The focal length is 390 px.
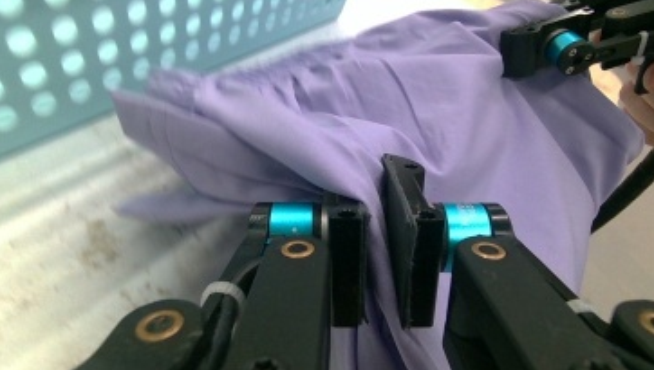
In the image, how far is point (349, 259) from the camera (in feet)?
0.29

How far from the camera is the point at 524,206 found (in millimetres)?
176

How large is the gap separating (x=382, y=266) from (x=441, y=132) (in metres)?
0.08

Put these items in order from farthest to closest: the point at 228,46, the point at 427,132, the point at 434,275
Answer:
the point at 228,46, the point at 427,132, the point at 434,275

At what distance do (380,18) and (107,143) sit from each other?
0.840 ft

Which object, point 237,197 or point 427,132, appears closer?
point 237,197

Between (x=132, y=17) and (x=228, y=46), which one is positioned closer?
(x=132, y=17)

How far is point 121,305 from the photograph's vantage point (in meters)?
0.15

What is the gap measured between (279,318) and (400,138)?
0.302 feet

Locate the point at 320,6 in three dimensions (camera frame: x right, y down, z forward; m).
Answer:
(-0.004, -0.128, 0.280)

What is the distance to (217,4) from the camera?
20.2 cm

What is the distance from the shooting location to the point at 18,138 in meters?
0.17

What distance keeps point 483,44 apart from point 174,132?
15.1cm

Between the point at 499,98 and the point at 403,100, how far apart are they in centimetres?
6.0

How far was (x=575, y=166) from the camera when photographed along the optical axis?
193 millimetres

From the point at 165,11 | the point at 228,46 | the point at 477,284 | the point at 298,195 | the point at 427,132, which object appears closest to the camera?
the point at 477,284

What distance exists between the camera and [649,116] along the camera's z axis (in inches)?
8.34

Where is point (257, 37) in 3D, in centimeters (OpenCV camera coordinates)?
(-4.4, -9.3, 24.8)

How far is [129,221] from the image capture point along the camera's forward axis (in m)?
0.17

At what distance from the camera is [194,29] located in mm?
202

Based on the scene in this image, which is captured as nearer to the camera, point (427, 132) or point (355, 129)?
point (355, 129)

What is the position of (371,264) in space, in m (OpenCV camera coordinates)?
(0.011, 0.020, 0.097)

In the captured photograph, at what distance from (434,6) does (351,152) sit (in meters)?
0.35
